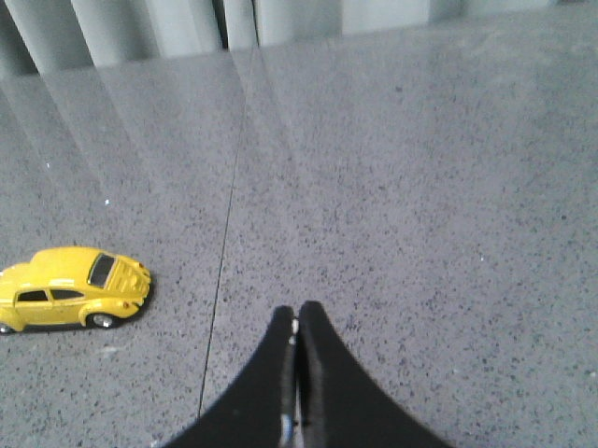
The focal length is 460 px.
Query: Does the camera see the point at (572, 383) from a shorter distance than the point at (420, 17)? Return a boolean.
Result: true
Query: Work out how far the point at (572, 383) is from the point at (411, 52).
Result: around 17.1 in
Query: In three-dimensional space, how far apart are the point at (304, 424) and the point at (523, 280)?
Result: around 9.2 in
